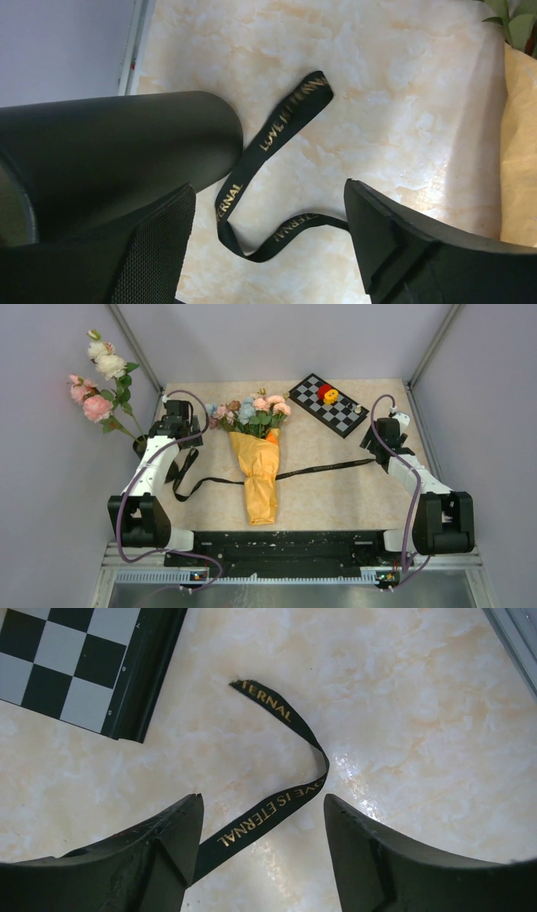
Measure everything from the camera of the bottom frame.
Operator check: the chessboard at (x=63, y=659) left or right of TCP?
Left
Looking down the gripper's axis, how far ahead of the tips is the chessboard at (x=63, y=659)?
12.0 cm
